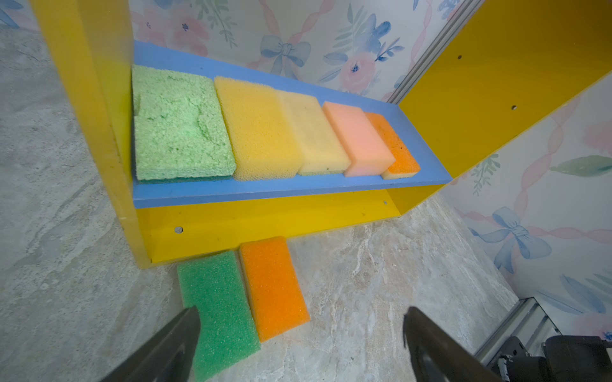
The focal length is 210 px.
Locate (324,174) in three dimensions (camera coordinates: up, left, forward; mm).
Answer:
(24, -28, 257)

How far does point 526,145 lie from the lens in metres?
0.566

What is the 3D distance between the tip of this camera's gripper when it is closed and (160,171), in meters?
0.140

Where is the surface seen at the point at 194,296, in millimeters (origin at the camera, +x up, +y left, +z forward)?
(-107, 123, 246)

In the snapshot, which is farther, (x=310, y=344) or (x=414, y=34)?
(x=414, y=34)

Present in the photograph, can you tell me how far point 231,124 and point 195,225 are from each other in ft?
0.528

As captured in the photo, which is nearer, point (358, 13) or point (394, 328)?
point (394, 328)

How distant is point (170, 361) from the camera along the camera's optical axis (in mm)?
74

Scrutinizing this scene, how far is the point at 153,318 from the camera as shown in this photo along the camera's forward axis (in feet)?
0.773

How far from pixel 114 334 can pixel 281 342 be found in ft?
0.592

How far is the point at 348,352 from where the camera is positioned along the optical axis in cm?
30.3

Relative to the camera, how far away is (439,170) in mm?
404

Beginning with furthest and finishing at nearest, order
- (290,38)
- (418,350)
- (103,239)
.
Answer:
(290,38)
(103,239)
(418,350)

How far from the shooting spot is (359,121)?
11.90 inches

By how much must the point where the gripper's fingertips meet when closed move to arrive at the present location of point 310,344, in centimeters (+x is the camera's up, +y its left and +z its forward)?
(-13.6, -1.4, 19.4)

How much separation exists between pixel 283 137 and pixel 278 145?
1.4 centimetres

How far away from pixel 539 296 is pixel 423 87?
61.7 cm

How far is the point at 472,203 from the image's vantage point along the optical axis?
2.223ft

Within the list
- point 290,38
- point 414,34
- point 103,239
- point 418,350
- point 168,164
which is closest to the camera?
point 418,350

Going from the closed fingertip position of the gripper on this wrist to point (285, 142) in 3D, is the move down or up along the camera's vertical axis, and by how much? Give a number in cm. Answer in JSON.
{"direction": "up", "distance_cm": 10.3}

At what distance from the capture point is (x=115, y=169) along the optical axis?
0.427ft

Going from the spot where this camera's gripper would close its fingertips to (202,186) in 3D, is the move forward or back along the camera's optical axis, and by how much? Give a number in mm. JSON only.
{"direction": "forward", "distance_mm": 89}

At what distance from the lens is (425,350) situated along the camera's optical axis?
77mm

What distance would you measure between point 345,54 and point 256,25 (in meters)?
0.279

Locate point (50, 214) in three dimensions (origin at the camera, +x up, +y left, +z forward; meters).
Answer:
(-0.018, 0.287, 0.245)

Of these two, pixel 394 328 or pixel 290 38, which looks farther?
pixel 290 38

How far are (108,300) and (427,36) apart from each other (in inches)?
38.56
